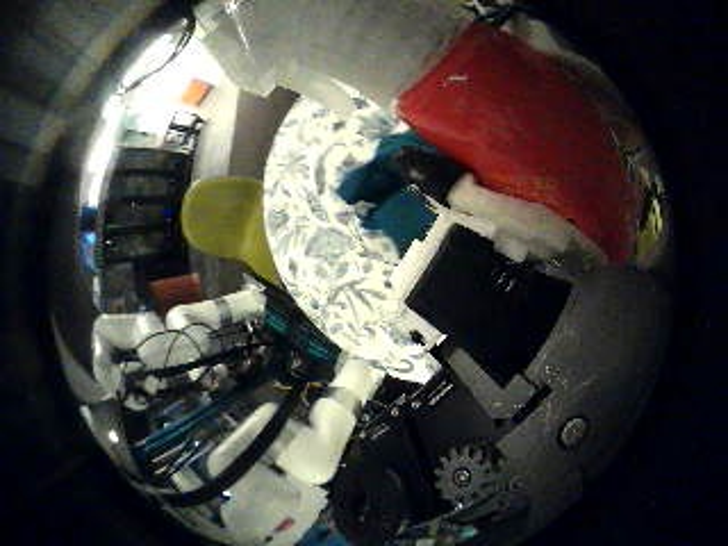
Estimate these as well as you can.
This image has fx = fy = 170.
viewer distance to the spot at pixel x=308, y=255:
15.8 inches
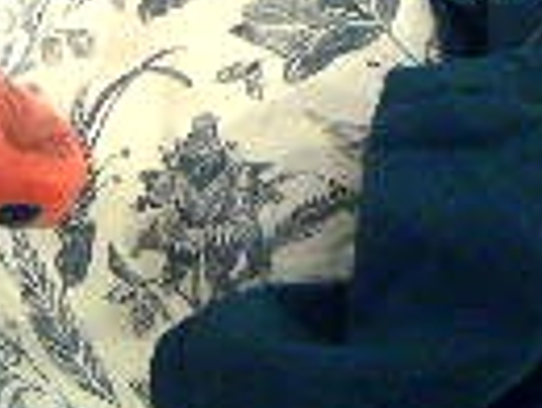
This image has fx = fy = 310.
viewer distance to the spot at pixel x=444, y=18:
5.5 inches
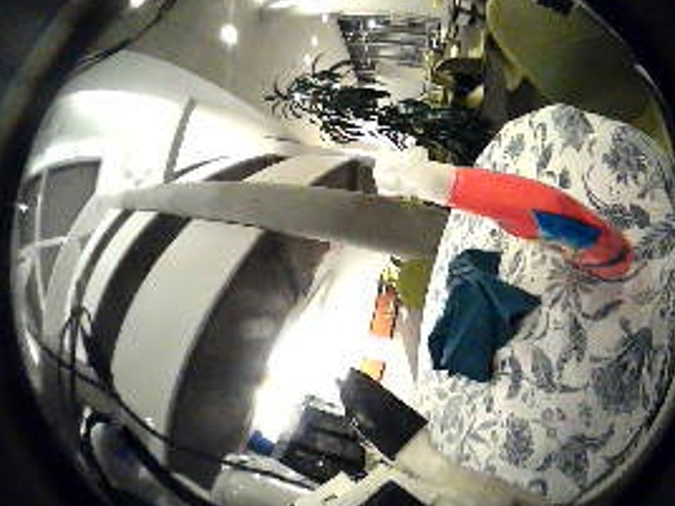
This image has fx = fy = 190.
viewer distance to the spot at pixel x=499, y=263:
12.9 inches
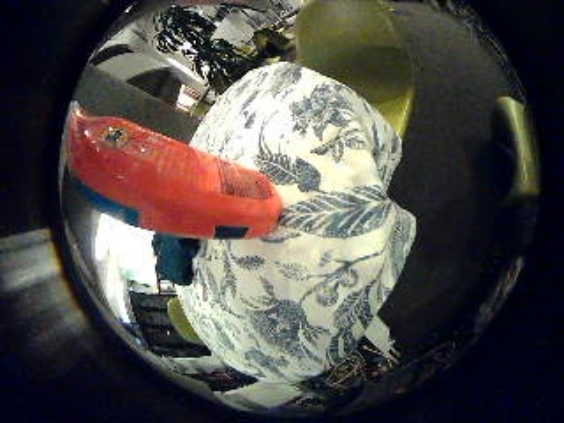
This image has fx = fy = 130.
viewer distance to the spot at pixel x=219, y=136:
10.8 inches
